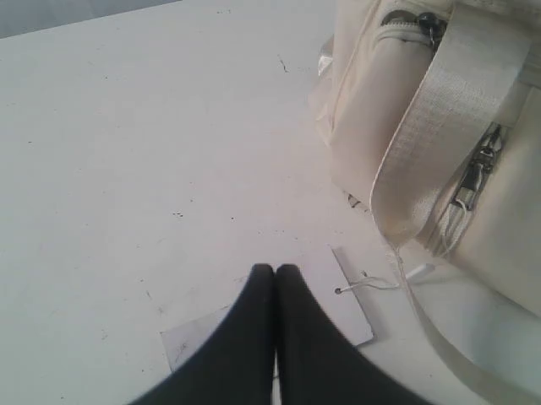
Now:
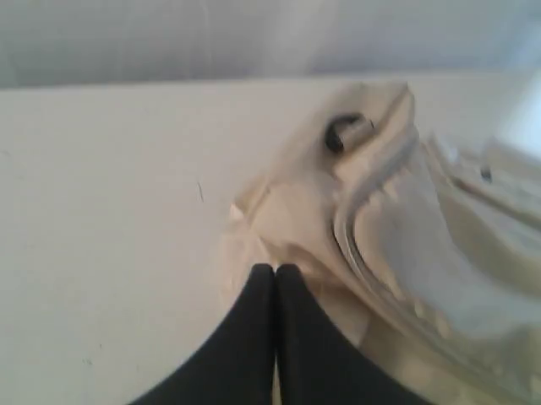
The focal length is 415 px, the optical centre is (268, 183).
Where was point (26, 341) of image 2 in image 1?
[101, 185]
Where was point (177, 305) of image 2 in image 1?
[260, 146]
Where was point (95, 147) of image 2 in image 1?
[168, 39]
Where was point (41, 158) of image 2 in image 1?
[117, 54]
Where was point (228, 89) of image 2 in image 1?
out of view
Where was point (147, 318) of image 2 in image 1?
[227, 159]
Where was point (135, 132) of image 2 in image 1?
[208, 24]
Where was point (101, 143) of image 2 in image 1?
[174, 36]
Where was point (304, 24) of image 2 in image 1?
out of view
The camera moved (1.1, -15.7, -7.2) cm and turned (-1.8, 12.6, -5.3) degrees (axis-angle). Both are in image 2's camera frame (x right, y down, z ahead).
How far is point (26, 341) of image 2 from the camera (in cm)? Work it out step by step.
Same point in image 1: (101, 185)
Lens distortion: small
Corrected for the turn = (101, 185) rotated by (1.8, -12.6, 5.3) degrees = (-16, 149)
Shift in y = 149 - 341 = -192 px
Pixels from centre = 149 - 183 = -34 px
Depth = (focal length · move down - pixels from centre · move ahead) / shift = (415 · (-15.7) - (-34) · (-7.2)) / (-192) = (-6515.5 - 244.8) / (-192) = -6760.3 / (-192) = 35.2 cm
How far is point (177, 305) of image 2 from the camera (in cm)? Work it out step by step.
Same point in image 1: (260, 146)
Lens distortion: small
Corrected for the turn = (260, 146) rotated by (1.8, -12.6, 5.3) degrees = (171, 127)
Shift in y = 127 - 305 = -178 px
Pixels from centre = 127 - 183 = -56 px
Depth = (focal length · move down - pixels from centre · move ahead) / shift = (415 · (-15.7) - (-56) · (-7.2)) / (-178) = (-6515.5 - 403.2) / (-178) = -6918.7 / (-178) = 38.9 cm
